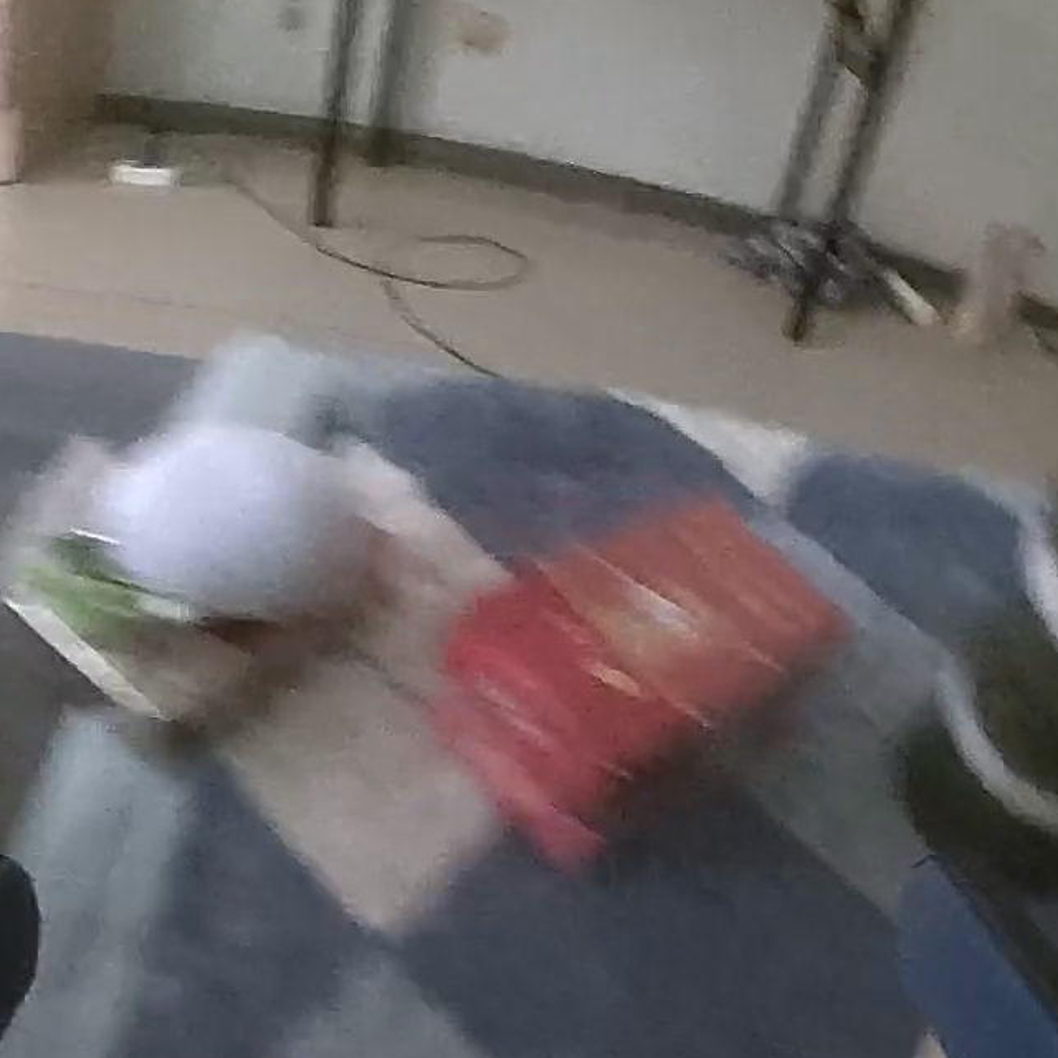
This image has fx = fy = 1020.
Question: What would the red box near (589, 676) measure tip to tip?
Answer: 8.5 cm

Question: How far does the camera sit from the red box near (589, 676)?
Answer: 19.5 cm

